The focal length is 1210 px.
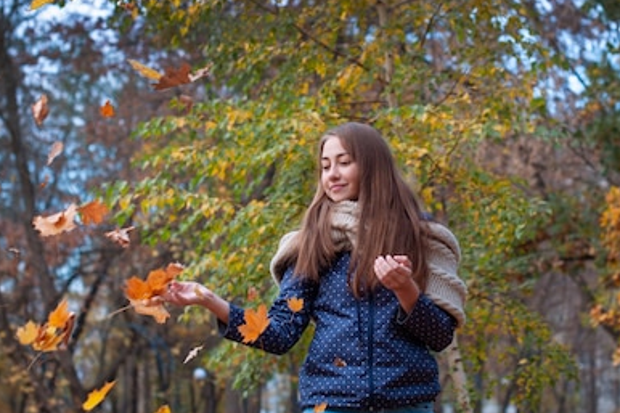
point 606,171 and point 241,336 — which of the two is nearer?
point 241,336

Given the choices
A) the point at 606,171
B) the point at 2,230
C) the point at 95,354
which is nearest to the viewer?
the point at 606,171

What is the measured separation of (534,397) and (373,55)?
9.44 ft

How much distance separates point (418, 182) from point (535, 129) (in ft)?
5.21

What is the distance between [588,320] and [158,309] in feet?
34.1

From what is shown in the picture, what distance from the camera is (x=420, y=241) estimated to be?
3424mm

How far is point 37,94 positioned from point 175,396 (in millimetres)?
6533

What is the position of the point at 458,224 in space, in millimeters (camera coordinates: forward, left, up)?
(8775, -1079, -128)

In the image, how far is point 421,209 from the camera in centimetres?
354

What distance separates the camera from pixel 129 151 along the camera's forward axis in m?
20.9

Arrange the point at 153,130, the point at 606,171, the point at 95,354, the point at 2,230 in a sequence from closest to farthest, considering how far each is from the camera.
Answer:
the point at 153,130, the point at 606,171, the point at 2,230, the point at 95,354

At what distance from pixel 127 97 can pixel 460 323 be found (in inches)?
663

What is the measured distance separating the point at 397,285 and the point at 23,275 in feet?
80.9

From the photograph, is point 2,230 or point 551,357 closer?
point 551,357

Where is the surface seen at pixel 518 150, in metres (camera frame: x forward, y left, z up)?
(16.22, -2.80, 0.76)

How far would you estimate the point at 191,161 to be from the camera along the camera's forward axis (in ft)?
27.0

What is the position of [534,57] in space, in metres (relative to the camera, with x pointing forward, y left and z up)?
(9.49, -1.77, 1.18)

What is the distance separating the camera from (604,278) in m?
11.9

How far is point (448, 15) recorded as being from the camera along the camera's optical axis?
28.1 ft

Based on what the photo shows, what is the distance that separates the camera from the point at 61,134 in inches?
958

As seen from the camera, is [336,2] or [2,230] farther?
[2,230]

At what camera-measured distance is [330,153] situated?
3517 mm

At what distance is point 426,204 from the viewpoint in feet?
27.4
